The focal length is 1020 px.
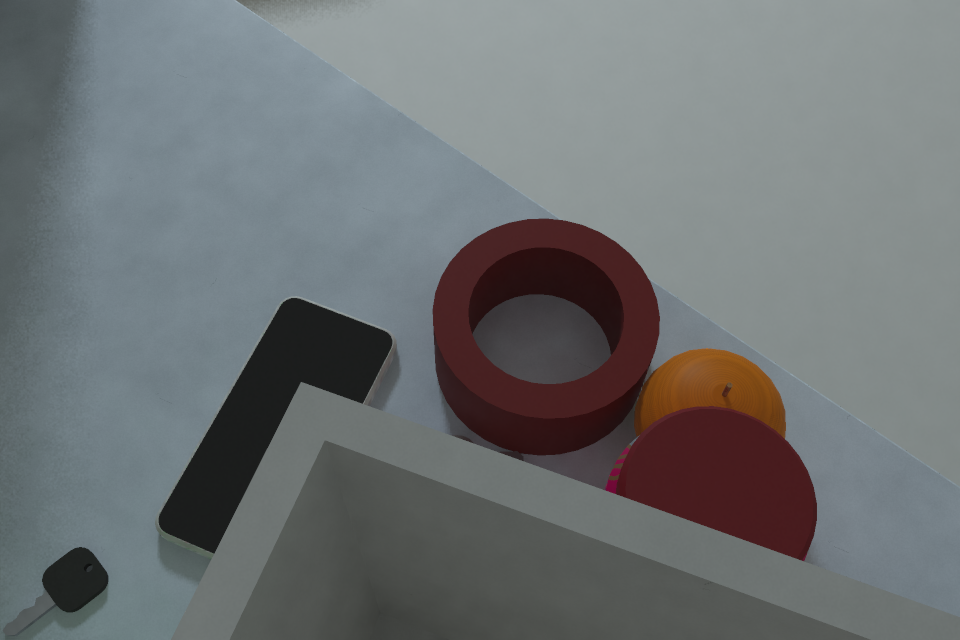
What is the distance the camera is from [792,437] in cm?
52.0

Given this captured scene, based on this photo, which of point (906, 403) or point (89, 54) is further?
point (906, 403)

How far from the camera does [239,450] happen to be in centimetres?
50.3

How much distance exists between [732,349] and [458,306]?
0.15 meters

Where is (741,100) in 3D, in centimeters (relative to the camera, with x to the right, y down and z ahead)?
(42.6, -35.7, 165.8)

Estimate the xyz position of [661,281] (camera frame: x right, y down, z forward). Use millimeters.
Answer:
(266, -56, 1494)

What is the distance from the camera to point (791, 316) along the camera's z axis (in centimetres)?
147.0

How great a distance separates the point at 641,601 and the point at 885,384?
4.042 ft

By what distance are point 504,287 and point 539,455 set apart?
9.1 cm

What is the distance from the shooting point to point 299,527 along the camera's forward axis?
0.935ft

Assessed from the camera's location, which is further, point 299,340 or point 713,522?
point 299,340

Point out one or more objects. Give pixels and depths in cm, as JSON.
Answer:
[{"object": "key", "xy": [64, 588], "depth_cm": 47.4}]

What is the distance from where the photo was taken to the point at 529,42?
1.71 meters

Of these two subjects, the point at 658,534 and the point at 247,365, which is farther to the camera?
the point at 247,365

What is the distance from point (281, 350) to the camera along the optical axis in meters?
0.53

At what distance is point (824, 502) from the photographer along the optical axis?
1.653ft

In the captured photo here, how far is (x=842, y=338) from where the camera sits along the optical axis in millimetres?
1454

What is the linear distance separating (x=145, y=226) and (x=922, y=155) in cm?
138.1
